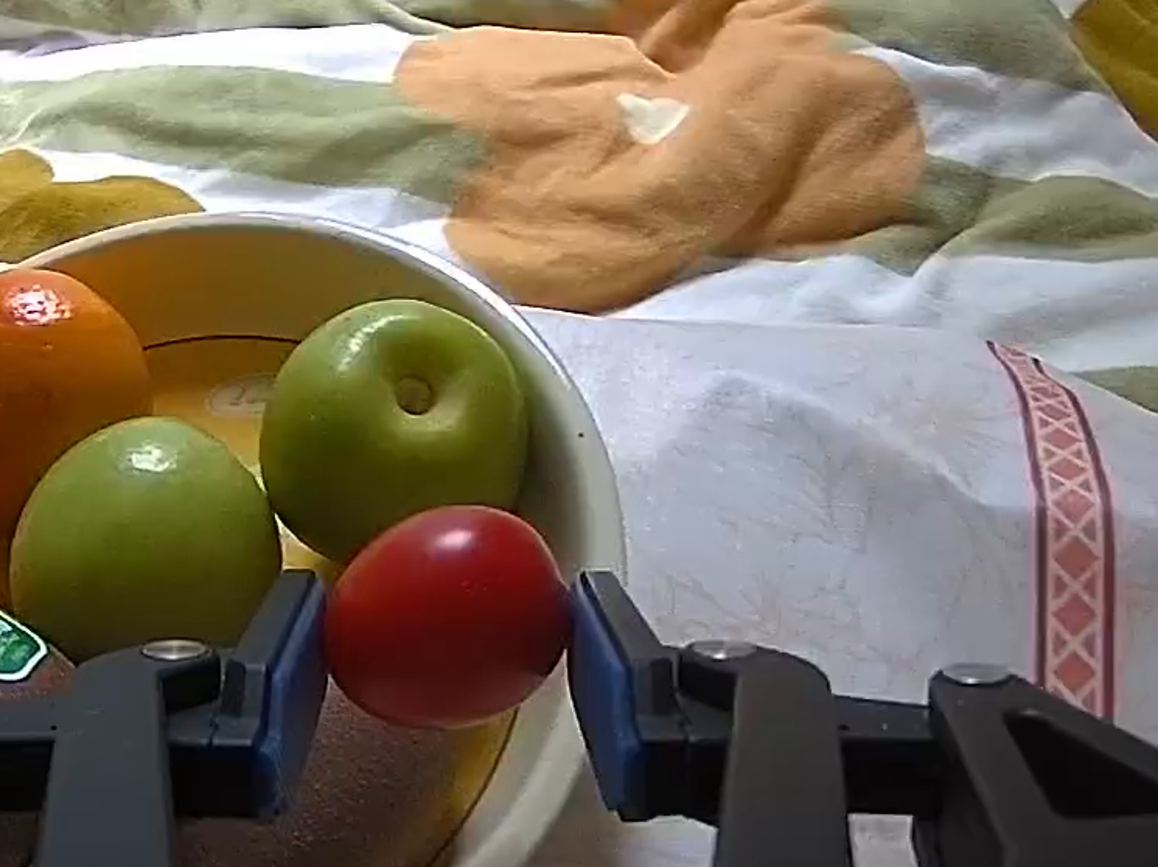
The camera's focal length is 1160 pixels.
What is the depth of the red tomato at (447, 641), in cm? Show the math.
Real size ~ 2.7 cm
Edge pixels: (447, 508), (447, 727)
Apparent size = 727 - 508 = 219 px
Depth = focal length * real size / apparent size = 1160 * 2.7 / 219 = 14.3 cm
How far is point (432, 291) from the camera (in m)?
0.260
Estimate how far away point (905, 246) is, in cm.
52.4
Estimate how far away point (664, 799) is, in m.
0.097
